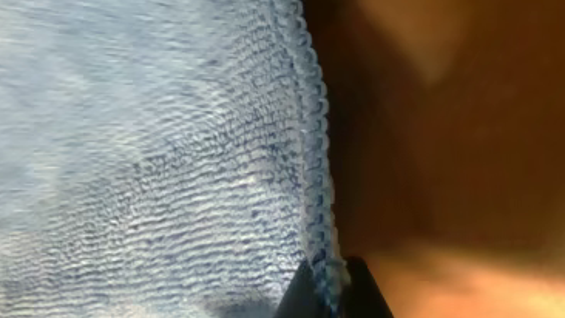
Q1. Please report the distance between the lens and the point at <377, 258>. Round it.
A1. 11 cm

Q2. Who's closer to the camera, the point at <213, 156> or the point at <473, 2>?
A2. the point at <473, 2>

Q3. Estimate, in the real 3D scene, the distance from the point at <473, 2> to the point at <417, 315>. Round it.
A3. 7 cm

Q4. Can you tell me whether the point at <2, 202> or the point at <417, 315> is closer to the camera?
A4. the point at <417, 315>

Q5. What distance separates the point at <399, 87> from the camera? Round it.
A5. 9 cm

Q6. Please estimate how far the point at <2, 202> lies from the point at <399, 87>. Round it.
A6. 16 cm

